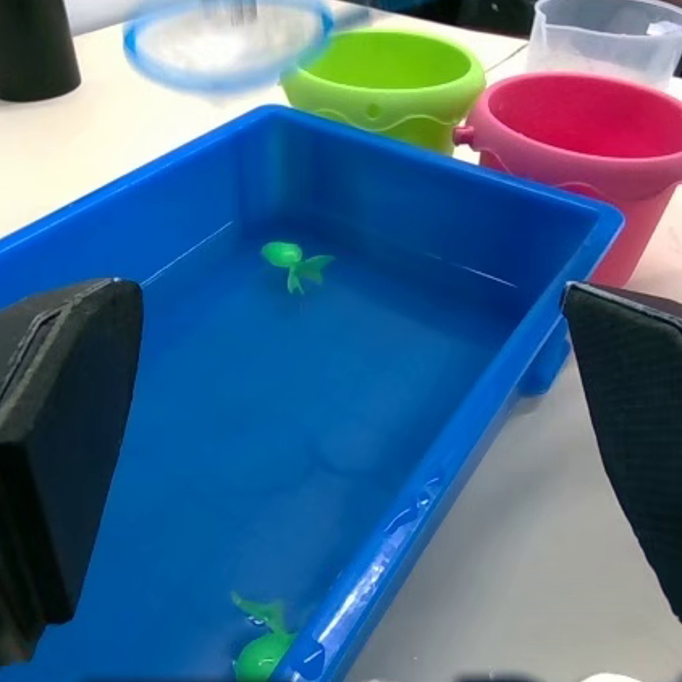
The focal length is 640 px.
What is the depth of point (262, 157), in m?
0.334
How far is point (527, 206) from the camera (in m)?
0.272
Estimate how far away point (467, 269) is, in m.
0.303
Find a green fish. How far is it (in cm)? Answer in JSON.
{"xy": [282, 256], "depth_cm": 33.3}
